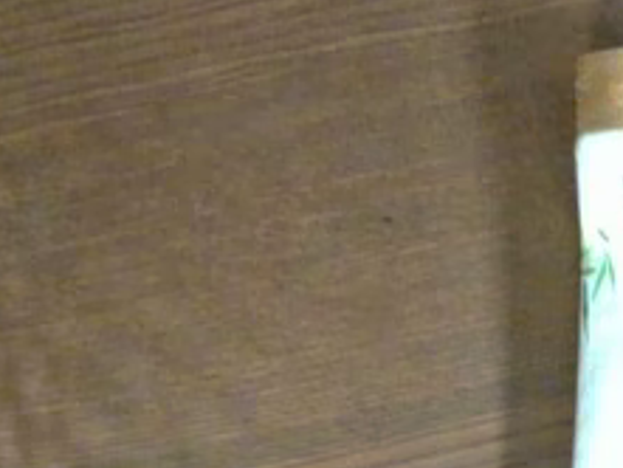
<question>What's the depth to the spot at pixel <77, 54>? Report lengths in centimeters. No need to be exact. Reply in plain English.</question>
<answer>From the viewpoint of this photo, the spot at pixel <77, 54> is 35 centimetres away.</answer>
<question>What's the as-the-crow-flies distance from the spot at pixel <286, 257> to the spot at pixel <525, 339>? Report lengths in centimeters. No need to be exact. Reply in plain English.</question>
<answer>Going straight from the spot at pixel <286, 257> to the spot at pixel <525, 339> covers 9 centimetres.</answer>
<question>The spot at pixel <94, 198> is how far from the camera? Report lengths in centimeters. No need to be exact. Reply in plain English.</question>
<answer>Looking through the camera, the spot at pixel <94, 198> is about 35 centimetres away.</answer>
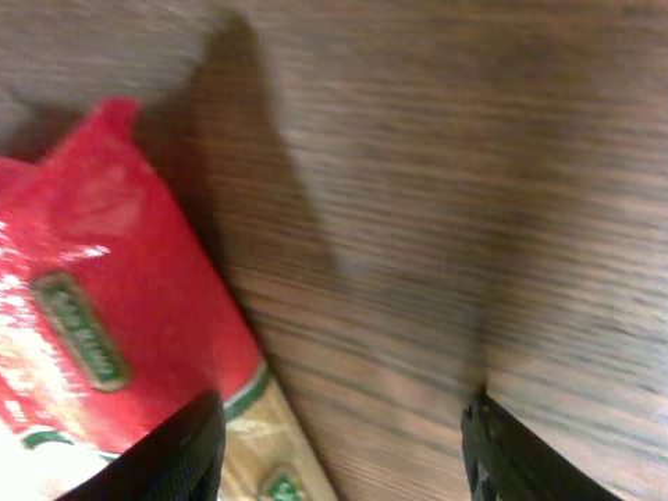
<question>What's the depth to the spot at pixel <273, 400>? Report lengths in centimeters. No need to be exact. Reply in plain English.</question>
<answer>From the viewpoint of this photo, the spot at pixel <273, 400> is 11 centimetres away.</answer>
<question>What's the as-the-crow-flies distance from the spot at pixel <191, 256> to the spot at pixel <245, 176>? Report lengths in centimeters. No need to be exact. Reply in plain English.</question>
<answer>Going straight from the spot at pixel <191, 256> to the spot at pixel <245, 176> covers 2 centimetres.</answer>
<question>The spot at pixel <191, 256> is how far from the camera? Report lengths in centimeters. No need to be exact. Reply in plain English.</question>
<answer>Looking through the camera, the spot at pixel <191, 256> is about 10 centimetres away.</answer>
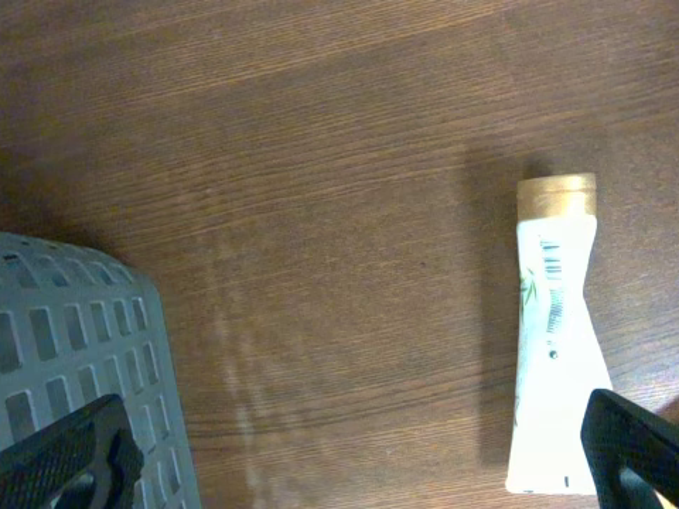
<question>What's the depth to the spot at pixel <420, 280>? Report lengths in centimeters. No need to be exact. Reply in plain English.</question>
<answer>From the viewpoint of this photo, the spot at pixel <420, 280> is 34 centimetres away.</answer>
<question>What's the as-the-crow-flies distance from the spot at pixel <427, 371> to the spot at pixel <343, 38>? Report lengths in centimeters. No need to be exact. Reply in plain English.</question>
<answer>Going straight from the spot at pixel <427, 371> to the spot at pixel <343, 38> covers 26 centimetres.</answer>
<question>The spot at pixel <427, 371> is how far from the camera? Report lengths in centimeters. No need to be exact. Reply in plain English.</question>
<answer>Looking through the camera, the spot at pixel <427, 371> is about 34 centimetres away.</answer>
